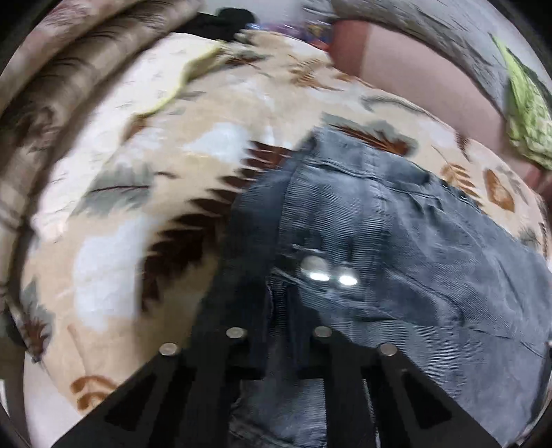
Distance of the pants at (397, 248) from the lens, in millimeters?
124mm
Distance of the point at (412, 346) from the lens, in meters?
0.098m
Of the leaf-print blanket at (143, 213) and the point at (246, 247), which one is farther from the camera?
the leaf-print blanket at (143, 213)
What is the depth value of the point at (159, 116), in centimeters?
23.1cm
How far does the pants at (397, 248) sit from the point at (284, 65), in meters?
0.396m
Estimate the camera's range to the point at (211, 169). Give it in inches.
6.0in
